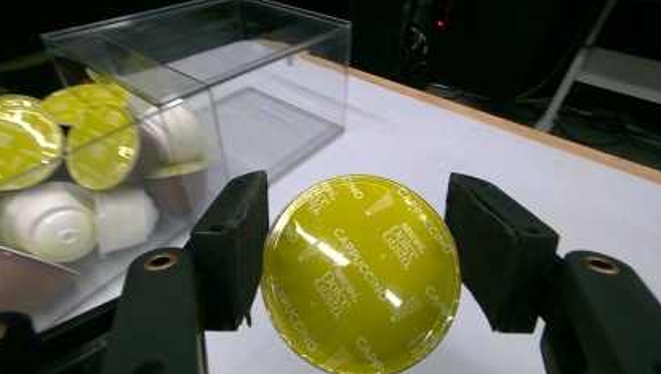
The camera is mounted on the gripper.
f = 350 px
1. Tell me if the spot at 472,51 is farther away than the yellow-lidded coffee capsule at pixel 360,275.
yes
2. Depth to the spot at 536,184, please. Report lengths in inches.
12.7 inches
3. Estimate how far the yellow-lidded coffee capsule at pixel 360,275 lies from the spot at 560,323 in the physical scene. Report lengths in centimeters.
4.2 centimeters
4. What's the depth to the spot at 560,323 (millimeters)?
67 millimeters
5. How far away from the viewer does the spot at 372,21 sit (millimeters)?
1441 millimeters
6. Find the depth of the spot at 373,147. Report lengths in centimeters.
35.6 centimeters
